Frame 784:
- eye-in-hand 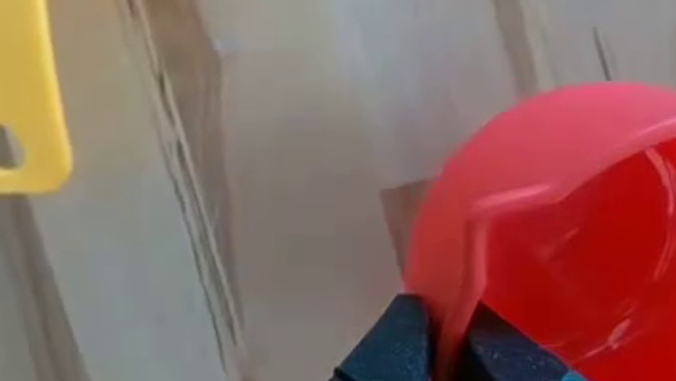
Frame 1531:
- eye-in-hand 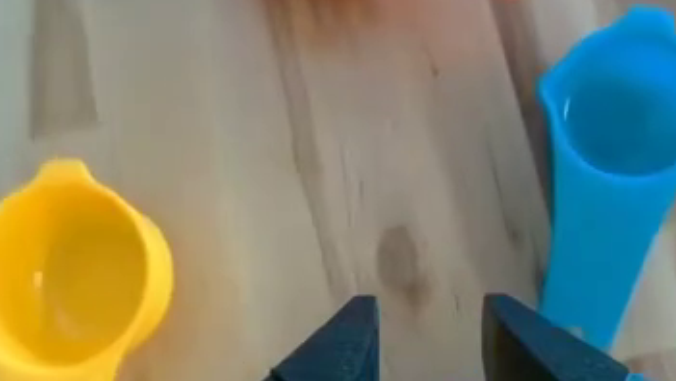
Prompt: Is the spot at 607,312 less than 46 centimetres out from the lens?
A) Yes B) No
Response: A

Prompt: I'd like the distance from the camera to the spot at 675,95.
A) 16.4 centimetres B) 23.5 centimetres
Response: B

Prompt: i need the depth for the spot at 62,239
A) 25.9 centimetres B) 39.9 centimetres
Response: A

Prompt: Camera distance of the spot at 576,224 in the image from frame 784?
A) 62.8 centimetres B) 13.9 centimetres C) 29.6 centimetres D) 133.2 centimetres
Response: B

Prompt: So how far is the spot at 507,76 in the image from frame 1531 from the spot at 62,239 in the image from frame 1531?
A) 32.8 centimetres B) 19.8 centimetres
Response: B

